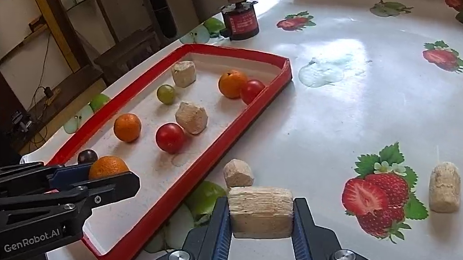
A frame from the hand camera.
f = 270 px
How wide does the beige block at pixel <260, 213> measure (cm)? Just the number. 2.6
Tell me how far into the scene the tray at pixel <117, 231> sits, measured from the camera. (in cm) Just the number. 22.7
